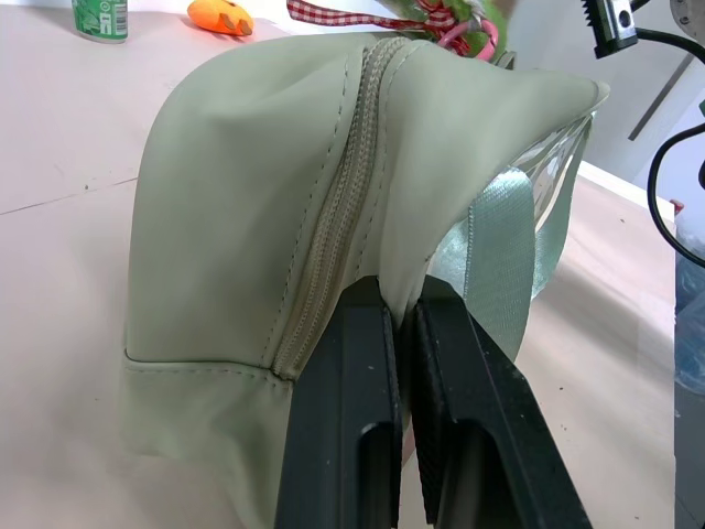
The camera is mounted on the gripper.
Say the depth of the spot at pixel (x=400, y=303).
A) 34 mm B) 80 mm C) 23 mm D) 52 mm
B) 80 mm
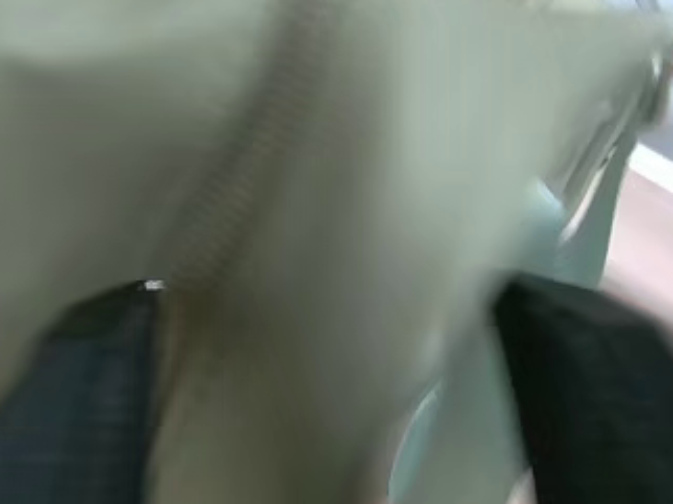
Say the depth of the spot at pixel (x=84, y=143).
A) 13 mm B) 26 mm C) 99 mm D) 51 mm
C) 99 mm
